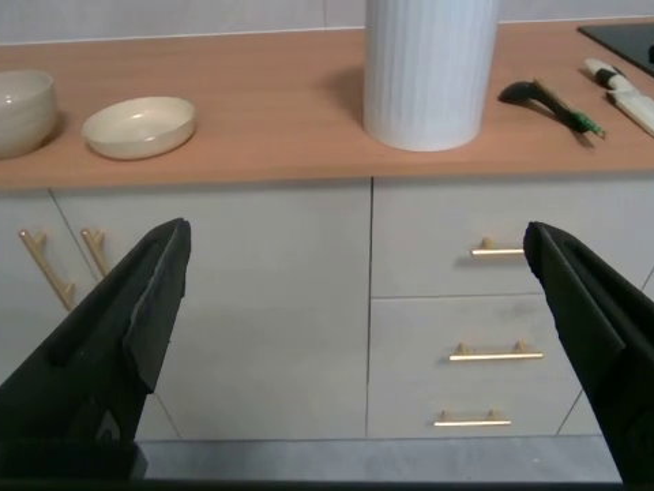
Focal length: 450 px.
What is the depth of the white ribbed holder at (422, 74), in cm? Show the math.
Real size ~ 12.9 cm
Edge pixels: (365, 73), (488, 76)
Size in the image = sqrt((488 - 365)**2 + (76 - 73)**2) = 123 px
Distance from the camera = focal length * real size / size in the image = 450 * 12.9 / 123 = 47.2 cm
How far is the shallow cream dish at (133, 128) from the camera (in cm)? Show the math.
Real size ~ 12.9 cm
Edge pixels: (84, 136), (196, 120)
Size in the image = sqrt((196 - 84)**2 + (136 - 120)**2) = 113 px
Distance from the camera = focal length * real size / size in the image = 450 * 12.9 / 113 = 51.4 cm
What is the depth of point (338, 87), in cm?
65.5
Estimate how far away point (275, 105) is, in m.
0.608
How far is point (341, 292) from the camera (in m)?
0.624
